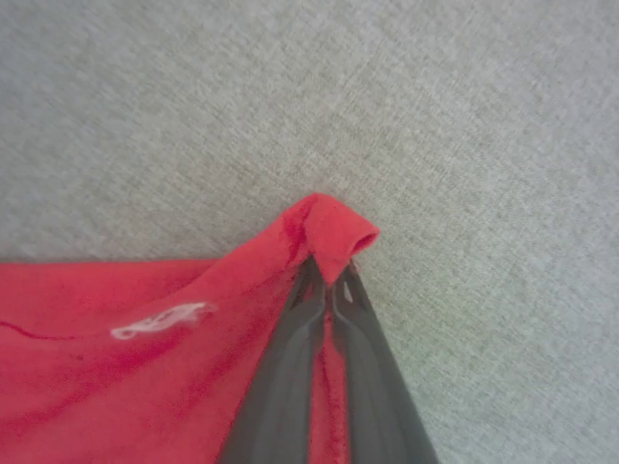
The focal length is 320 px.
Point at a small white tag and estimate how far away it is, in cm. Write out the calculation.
Location: (161, 318)
Edge pixels: (111, 334), (213, 306)
Apparent size = √((213 − 111)² + (334 − 306)²) = 106 px
True size ≈ 3.1 cm
Depth = focal length × true size / apparent size = 320 × 3.1 / 106 = 9.4 cm
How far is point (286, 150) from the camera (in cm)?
10.8
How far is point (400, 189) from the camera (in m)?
0.114
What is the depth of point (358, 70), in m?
0.110
